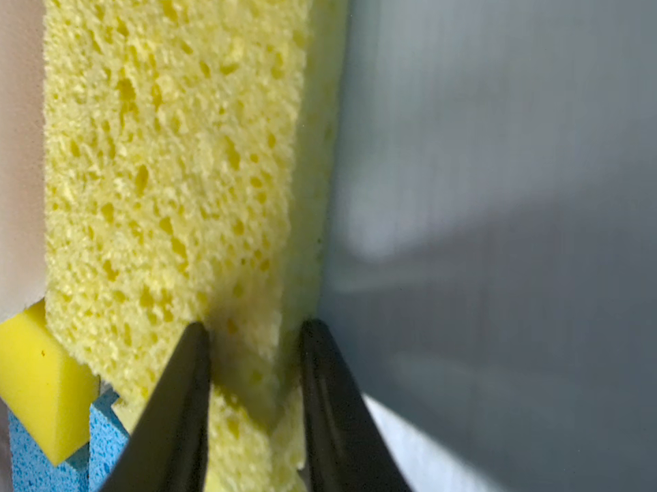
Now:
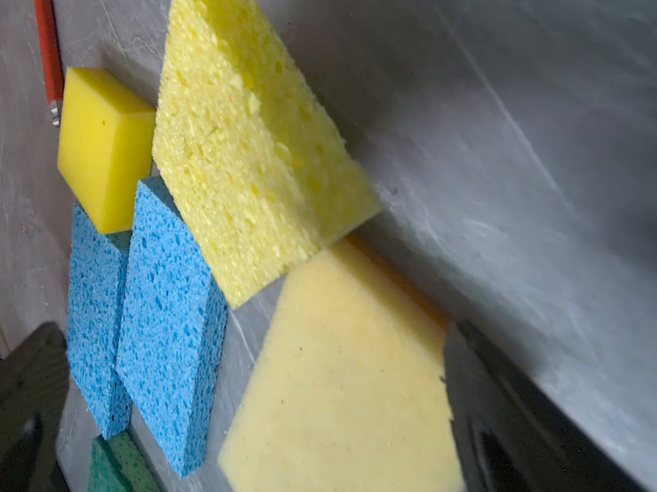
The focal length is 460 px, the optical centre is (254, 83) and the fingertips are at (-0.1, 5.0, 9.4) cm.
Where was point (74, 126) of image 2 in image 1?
[3, 346]
